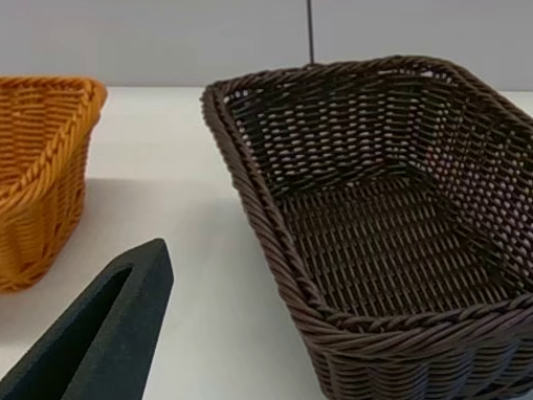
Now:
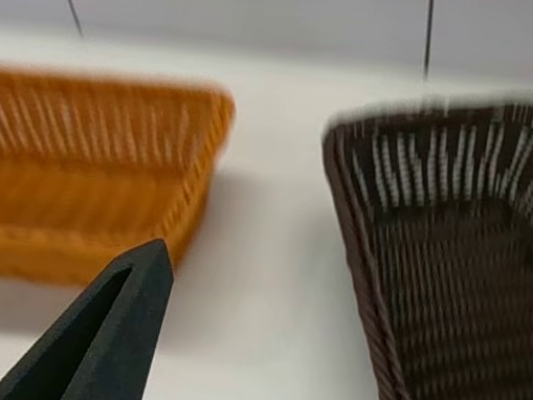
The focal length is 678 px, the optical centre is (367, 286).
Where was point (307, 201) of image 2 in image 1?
[195, 198]
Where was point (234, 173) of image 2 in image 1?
[111, 181]
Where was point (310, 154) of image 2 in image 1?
[197, 155]
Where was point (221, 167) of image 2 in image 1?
[95, 165]
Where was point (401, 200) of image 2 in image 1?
[297, 176]
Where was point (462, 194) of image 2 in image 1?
[361, 167]
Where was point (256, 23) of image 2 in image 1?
[132, 46]
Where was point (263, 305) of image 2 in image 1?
hidden
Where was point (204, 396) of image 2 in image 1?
hidden
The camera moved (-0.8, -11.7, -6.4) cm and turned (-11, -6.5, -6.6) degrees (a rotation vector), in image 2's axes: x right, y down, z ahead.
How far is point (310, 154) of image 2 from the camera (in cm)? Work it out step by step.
In image 1: (197, 155)
Lens distortion: small
Without the rotation = (197, 155) rotated by (11, 6.5, 6.6) degrees = (294, 2)
Disparity in y = 2 - 154 = -152 px
Pixels from centre = 2 - 286 = -284 px
Depth = (focal length * move down - pixels from centre * move ahead) / disparity = (678 * (-11.7) - (-284) * (-6.4)) / (-152) = (-7932.6 - 1817.6) / (-152) = -9750.2 / (-152) = 64.1 cm
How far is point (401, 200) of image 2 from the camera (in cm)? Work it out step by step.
In image 1: (297, 176)
Lens distortion: small
Without the rotation = (297, 176) rotated by (11, 6.5, 6.6) degrees = (394, 34)
Disparity in y = 34 - 200 = -166 px
Pixels from centre = 34 - 286 = -252 px
Depth = (focal length * move down - pixels from centre * move ahead) / disparity = (678 * (-11.7) - (-252) * (-6.4)) / (-166) = (-7932.6 - 1612.8) / (-166) = -9545.4 / (-166) = 57.5 cm
